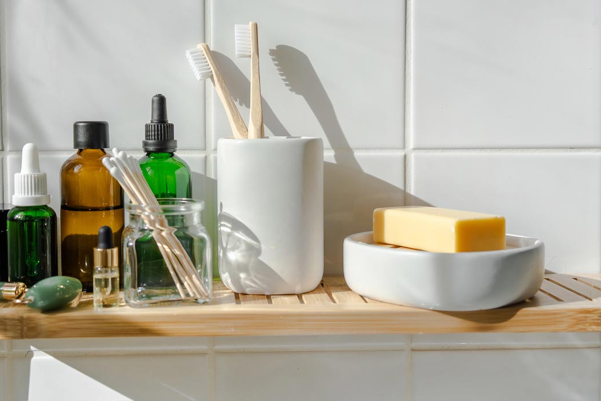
closest between the jade roller and pixel column 545, row 107: The jade roller
depth reading for the green glass bottle located at column 161, row 185: 560 millimetres
viewer distance to the white ceramic toothbrush holder: 520 millimetres
camera distance pixel column 116, row 113 minus the bundle of cotton swabs located at column 157, row 224: 96 millimetres
depth order the white ceramic soap dish vs pixel column 236, row 46 - farther: Pixel column 236, row 46
Euclidean distance the bundle of cotton swabs located at column 157, row 224 to the green glass bottle located at column 161, row 185: 62 millimetres
sensor-to-amber glass bottle located at column 88, row 201 distance: 549 millimetres
camera-to-pixel column 196, row 252 distance: 523 millimetres
